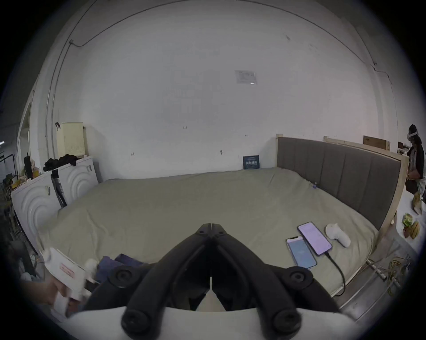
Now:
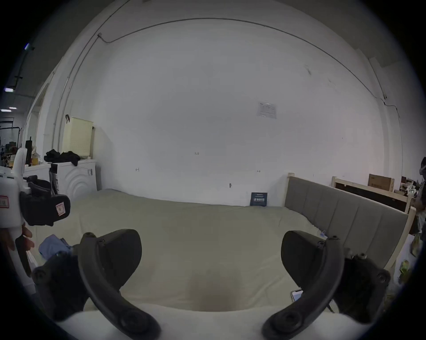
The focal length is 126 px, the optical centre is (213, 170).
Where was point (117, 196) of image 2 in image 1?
[117, 183]
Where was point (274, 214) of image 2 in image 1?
[266, 174]
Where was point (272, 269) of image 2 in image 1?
[264, 218]
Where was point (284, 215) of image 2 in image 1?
[277, 173]
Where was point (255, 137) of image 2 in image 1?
[238, 103]
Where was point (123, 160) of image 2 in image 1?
[117, 149]
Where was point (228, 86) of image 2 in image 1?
[206, 60]
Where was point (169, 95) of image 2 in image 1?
[150, 79]
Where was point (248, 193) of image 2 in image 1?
[240, 157]
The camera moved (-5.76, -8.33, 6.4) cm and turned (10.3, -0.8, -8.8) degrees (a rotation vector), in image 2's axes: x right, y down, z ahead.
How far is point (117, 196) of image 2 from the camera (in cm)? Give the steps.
Match in image 1: (117, 183)
Lens distortion: too large to triangulate
Depth by eye ≈ 100.9 cm
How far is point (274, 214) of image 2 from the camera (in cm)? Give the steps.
Match in image 1: (266, 174)
Lens distortion: too large to triangulate
Depth by eye ≈ 92.1 cm
